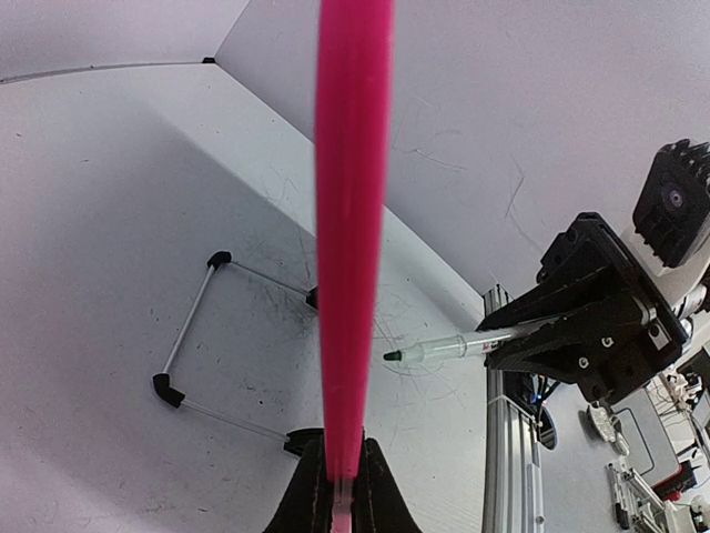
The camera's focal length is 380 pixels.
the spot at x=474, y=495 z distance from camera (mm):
330
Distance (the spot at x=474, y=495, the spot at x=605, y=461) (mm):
531
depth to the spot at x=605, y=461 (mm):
597
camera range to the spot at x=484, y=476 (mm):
360
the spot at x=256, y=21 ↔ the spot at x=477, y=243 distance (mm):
620
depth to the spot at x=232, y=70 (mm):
689
